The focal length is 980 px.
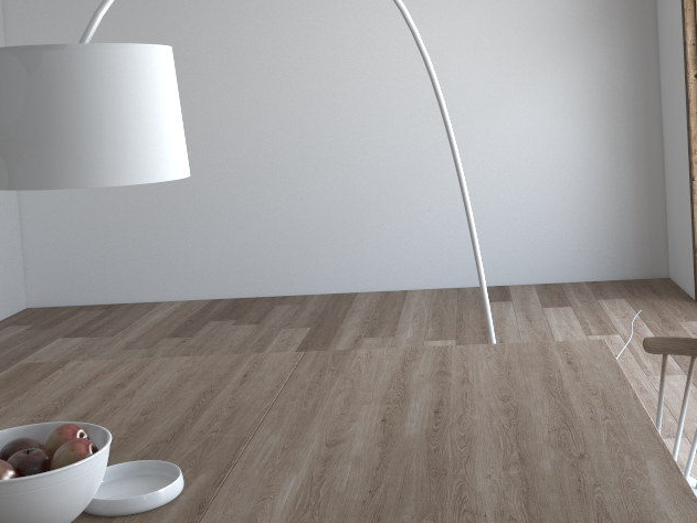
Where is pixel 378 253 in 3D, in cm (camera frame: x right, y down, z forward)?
(24, -7, 790)

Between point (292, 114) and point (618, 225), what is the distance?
8.97 feet

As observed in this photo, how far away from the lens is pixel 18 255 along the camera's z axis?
8168mm

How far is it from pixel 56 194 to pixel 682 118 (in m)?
4.98

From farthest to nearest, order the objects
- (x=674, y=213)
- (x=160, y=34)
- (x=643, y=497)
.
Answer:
(x=160, y=34) → (x=674, y=213) → (x=643, y=497)

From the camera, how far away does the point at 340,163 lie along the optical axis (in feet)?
25.6

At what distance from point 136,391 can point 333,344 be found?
3.52 meters

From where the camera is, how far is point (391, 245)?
787 cm

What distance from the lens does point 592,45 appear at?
742cm

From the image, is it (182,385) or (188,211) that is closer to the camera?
(182,385)

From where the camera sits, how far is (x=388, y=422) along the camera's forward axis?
7.92ft

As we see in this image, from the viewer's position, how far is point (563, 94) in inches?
296

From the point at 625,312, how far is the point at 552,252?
1228 mm

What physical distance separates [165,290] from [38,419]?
556 cm

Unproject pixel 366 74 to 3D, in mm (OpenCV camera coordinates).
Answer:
(137, -1488, 7668)

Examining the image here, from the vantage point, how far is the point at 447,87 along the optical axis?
25.0 feet

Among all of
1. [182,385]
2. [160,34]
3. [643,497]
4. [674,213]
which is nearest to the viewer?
[643,497]

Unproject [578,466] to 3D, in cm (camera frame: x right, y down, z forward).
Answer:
(47, 42, 205)

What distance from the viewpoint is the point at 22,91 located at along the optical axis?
1.94m

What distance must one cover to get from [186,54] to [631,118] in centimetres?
358

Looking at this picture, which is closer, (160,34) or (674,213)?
(674,213)

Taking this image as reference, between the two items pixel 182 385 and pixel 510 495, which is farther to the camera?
pixel 182 385

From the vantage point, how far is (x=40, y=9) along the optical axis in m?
7.89
